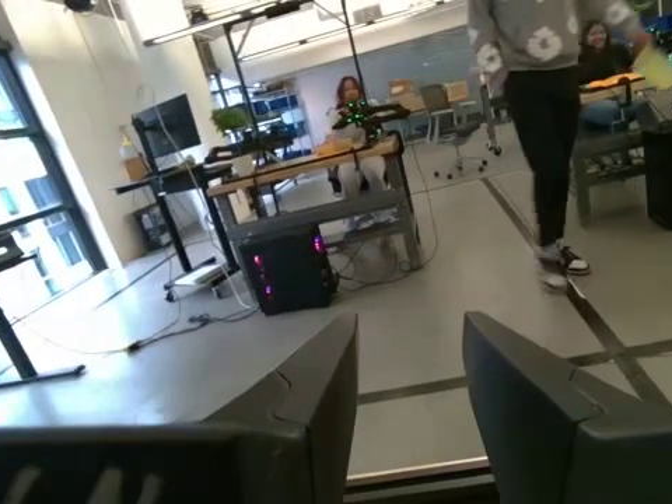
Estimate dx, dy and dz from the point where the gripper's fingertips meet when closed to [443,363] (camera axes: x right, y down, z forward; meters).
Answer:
(0.401, 0.415, 1.634)

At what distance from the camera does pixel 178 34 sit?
4829 millimetres

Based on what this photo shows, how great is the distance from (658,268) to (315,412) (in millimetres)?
2374

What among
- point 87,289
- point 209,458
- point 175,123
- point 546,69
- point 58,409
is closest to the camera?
point 209,458

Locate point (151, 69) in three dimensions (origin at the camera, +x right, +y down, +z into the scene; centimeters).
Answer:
(-195.9, -195.5, 499.1)

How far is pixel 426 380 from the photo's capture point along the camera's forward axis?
5.475 feet

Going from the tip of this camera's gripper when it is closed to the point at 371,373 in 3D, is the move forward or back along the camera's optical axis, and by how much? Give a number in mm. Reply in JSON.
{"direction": "forward", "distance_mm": 1718}

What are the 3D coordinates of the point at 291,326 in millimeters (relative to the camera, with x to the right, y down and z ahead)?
(-246, 427, 2614)

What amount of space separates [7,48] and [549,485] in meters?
5.335

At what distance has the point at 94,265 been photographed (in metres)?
4.768

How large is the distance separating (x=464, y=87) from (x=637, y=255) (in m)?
3.090

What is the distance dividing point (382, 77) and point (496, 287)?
3.274 meters

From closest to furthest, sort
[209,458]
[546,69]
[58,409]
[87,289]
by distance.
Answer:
[209,458]
[546,69]
[58,409]
[87,289]

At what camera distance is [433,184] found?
4.614m

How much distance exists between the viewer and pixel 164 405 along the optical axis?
2164 mm

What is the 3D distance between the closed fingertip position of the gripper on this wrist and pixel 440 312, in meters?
2.083

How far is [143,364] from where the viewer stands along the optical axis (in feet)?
8.724

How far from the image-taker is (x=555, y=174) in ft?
5.813

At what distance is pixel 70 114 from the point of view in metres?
4.429

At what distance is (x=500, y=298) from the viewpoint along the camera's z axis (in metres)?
2.086

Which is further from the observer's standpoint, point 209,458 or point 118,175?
point 118,175

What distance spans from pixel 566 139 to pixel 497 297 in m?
0.778

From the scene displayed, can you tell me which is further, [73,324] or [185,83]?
[185,83]

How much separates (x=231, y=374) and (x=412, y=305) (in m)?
0.959

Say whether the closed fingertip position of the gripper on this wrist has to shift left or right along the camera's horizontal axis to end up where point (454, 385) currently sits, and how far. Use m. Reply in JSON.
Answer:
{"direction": "right", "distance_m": 0.412}

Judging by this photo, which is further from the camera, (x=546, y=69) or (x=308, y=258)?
(x=308, y=258)

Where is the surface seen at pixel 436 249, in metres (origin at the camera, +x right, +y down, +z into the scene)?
(0.651, -0.013, 2.901)
